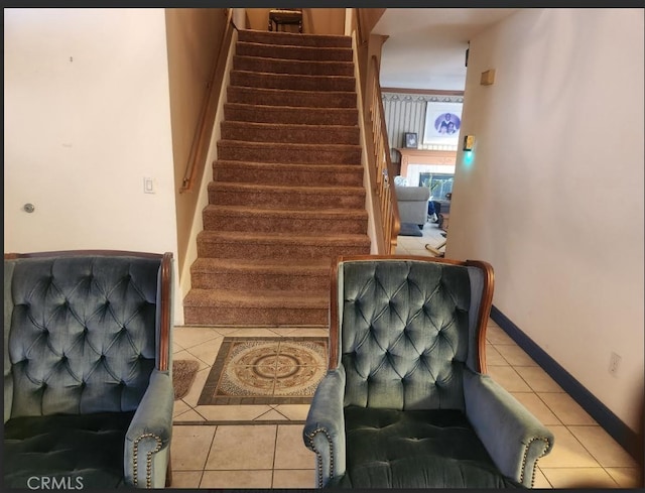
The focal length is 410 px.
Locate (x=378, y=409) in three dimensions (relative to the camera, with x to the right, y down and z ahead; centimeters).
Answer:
(21, 60, 151)

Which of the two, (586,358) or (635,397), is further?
(586,358)

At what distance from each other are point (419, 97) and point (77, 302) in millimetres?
8803

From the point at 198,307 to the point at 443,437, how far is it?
2091 millimetres

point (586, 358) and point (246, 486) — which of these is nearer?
point (246, 486)

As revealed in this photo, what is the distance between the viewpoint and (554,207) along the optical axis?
2.38 meters

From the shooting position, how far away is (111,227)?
107 inches

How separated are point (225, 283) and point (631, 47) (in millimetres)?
2706

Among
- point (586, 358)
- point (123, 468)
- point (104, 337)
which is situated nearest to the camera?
point (123, 468)

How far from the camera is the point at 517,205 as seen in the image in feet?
9.48

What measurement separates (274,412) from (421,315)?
992mm

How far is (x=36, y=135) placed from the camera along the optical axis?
247 centimetres

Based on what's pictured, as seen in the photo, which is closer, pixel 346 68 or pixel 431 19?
pixel 431 19

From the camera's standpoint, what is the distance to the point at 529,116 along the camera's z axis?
108 inches

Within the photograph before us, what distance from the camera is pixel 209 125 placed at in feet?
11.7

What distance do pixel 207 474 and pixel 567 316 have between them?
2.00 m

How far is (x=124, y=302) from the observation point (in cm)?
146

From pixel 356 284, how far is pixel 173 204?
5.51 ft

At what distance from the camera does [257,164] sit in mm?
3752

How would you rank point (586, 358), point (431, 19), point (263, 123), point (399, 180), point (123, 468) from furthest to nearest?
1. point (399, 180)
2. point (263, 123)
3. point (431, 19)
4. point (586, 358)
5. point (123, 468)

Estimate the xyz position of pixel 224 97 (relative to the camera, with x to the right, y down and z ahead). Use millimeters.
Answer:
(-998, -1514, 4176)

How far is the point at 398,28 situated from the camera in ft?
11.9

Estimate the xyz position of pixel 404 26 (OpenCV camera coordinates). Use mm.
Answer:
(708, -1893, 3543)
